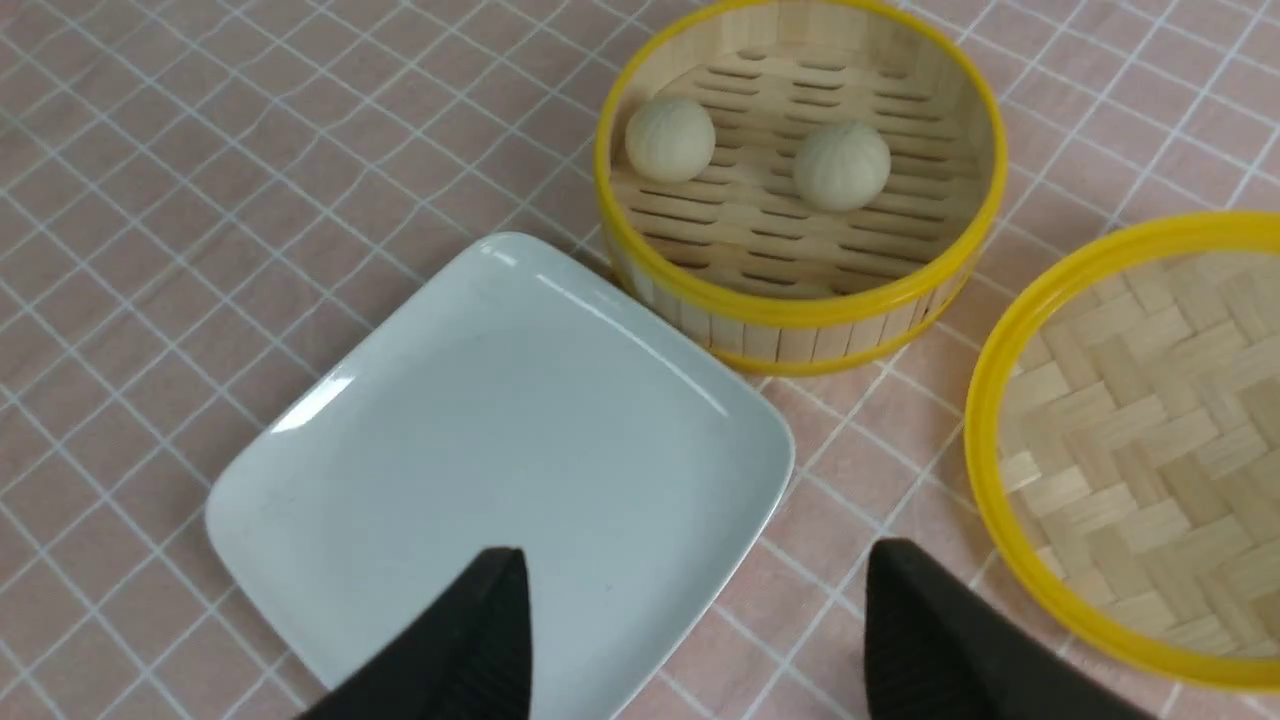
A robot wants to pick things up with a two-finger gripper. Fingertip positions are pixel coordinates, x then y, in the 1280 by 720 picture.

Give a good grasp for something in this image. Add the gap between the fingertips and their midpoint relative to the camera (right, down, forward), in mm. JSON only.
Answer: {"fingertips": [[775, 172], [905, 183]], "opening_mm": 75, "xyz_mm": [105, -116, 529]}

